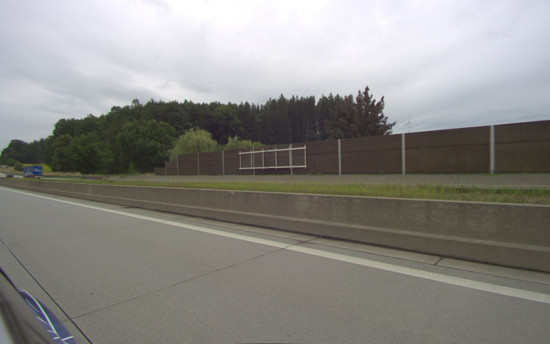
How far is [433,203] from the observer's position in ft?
17.3

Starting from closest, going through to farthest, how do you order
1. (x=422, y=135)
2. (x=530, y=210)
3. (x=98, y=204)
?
(x=530, y=210), (x=98, y=204), (x=422, y=135)

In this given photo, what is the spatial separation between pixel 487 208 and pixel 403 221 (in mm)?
1369

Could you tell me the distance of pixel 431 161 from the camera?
2290cm

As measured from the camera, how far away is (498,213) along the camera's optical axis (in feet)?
15.2

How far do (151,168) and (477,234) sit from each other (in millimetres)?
67850

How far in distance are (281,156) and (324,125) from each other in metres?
6.12

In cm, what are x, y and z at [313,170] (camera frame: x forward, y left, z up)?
(3017, -449, 5)

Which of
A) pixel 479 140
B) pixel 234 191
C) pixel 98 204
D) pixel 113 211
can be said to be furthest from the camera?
pixel 479 140

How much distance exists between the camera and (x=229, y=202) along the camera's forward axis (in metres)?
9.03

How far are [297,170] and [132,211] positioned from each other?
854 inches

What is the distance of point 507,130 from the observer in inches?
777

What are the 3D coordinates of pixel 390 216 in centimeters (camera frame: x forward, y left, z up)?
(573, -240, -89)

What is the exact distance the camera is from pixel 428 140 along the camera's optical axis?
904 inches

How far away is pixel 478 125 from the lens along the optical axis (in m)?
20.8

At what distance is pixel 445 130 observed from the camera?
872 inches

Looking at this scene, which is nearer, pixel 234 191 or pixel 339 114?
pixel 234 191

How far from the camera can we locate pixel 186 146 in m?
62.3

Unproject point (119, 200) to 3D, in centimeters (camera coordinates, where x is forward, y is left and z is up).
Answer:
(1453, 770, -144)

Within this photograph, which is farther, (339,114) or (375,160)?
(339,114)

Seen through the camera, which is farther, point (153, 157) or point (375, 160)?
point (153, 157)

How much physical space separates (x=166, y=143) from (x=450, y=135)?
6059 centimetres

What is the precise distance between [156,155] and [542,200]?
6646 cm
